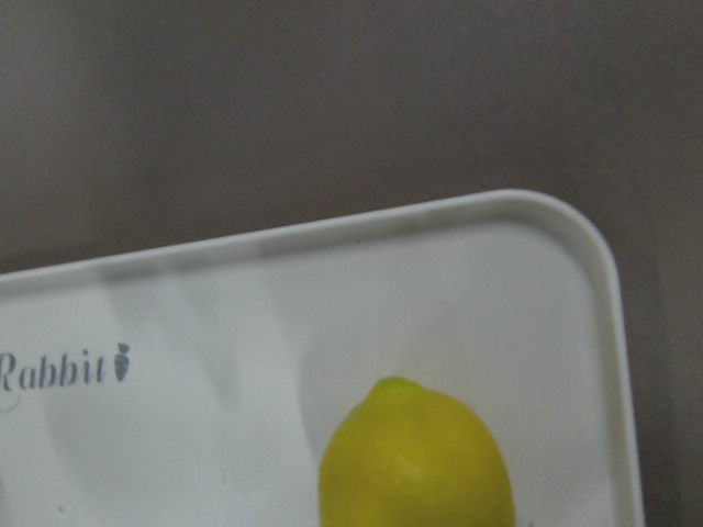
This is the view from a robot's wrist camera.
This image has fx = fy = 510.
[INFO] nearest to cam (the surface at [138, 462]|the surface at [538, 167]): the surface at [538, 167]
[INFO] camera proximity the surface at [494, 167] vs the surface at [91, 146]: the surface at [494, 167]
[INFO] true distance the surface at [538, 167] to the surface at [349, 161]: 0.066 meters
[INFO] the surface at [349, 161] depth estimate: 0.187 meters
[INFO] the surface at [502, 202] z-depth: 0.176 meters
